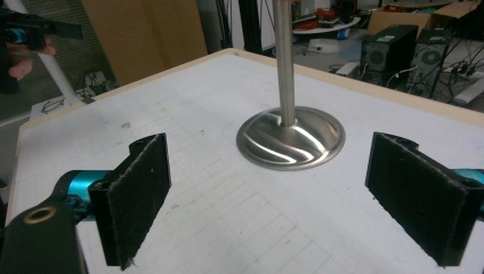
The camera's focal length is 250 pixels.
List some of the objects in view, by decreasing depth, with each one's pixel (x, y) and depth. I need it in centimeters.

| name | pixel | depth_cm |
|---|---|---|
| brown cardboard box | [380, 19] | 223.1 |
| brown cardboard box | [139, 39] | 175.3 |
| black computer tower | [387, 53] | 139.6 |
| black computer tower | [432, 46] | 132.6 |
| silver metal stand | [287, 137] | 33.1 |

